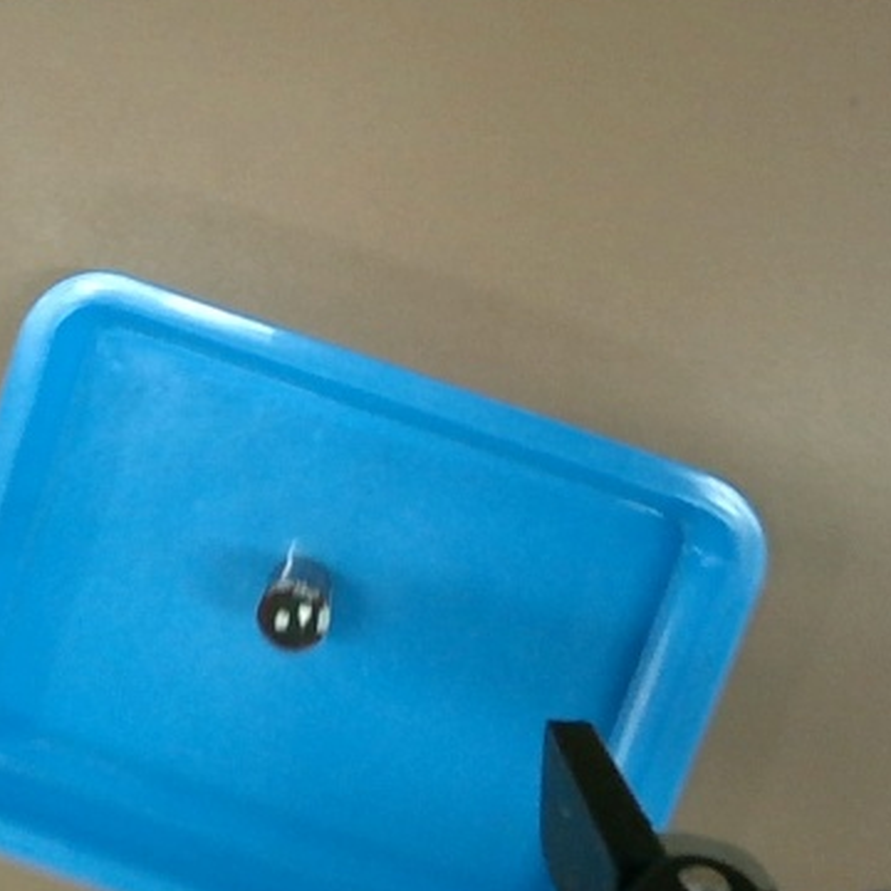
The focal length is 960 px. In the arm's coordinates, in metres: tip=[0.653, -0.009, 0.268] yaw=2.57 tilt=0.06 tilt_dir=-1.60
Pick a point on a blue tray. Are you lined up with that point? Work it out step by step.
Blue tray: at (325, 805)
Spot straight below the gripper: (316, 522)
Error right in the image ≈ 0.002 m
Error up in the image ≈ -0.134 m
Image right, in the arm's axes = (cos(yaw), sin(yaw)) = (cos(2.57), sin(2.57)) = (-0.841, 0.541)
Image up, in the arm's axes = (-sin(yaw), cos(yaw)) = (-0.541, -0.841)
Move = error right × image right + error up × image up = 0.002 × (-0.841, 0.541) + (-0.134) × (-0.541, -0.841) = (0.071, 0.114) m
New position = tip + move = (0.653, -0.009) + (0.071, 0.114) = (0.724, 0.105) m
Distance to move = √(0.071² + 0.114²) = 0.134 m
Lined up (within 0.02 m)? 0.134 ≥ 0.02, so no
